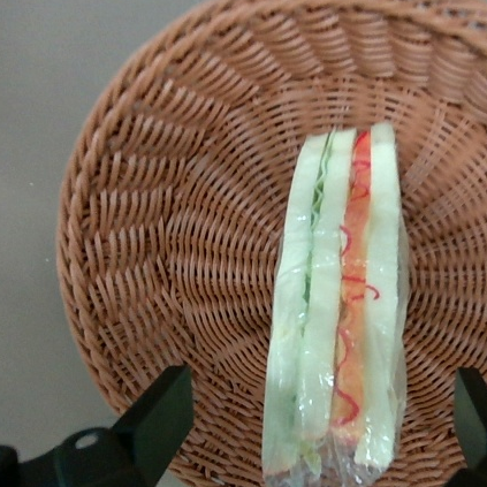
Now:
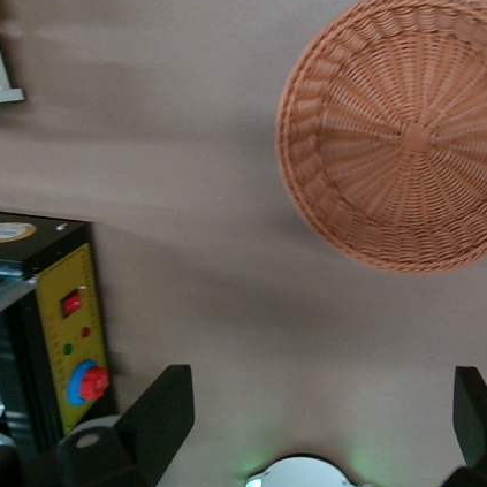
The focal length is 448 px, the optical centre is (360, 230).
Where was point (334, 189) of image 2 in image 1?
[169, 295]
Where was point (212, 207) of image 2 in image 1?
out of view
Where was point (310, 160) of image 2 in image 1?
[138, 230]
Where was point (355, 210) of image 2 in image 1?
[192, 345]
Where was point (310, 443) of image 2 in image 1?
out of view
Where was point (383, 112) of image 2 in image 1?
hidden
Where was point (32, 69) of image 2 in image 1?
out of view
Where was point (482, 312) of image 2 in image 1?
out of view
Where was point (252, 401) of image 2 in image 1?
out of view
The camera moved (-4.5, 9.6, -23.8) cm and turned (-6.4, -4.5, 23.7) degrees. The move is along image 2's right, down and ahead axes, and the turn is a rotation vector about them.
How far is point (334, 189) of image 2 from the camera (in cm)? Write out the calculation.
Match in image 1: (169, 295)
Lens distortion: small
With the camera's turn undone = (169, 295) rotated by (6.4, 4.5, -23.7) degrees = (241, 306)
Shift in y = 306 - 189 = 117 px
Pixels from centre = 306 - 230 = 76 px
Depth = (focal length × move down - pixels from centre × move ahead) / shift = (448 × 9.6 - 76 × (-23.8)) / 117 = (4300.8 - (-1808.8)) / 117 = 6109.6 / 117 = 52.2 cm
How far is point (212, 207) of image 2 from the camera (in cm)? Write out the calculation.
Match in image 1: out of view, so can't triangulate
Depth ≈ 55.8 cm
